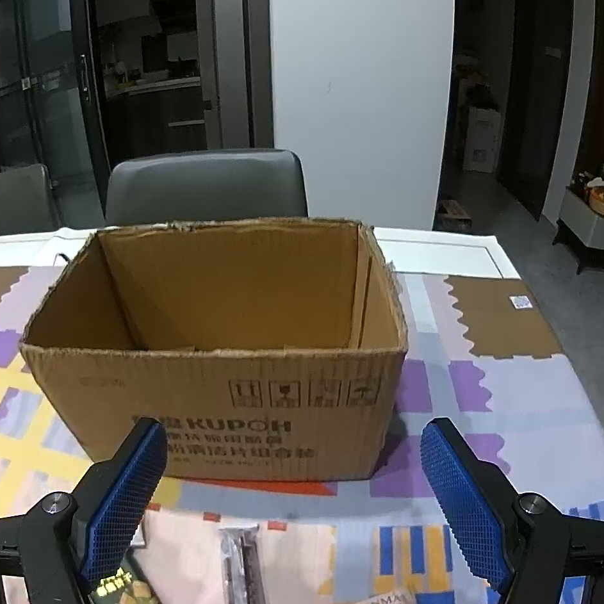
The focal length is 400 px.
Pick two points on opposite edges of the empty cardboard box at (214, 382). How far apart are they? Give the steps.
True span ≈ 20.6 cm
Edges: (214, 221), (214, 480)
Span in the image = 480 − 221 = 259 px
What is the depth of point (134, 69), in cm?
308.9
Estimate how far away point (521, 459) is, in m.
0.29
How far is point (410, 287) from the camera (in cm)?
50.3
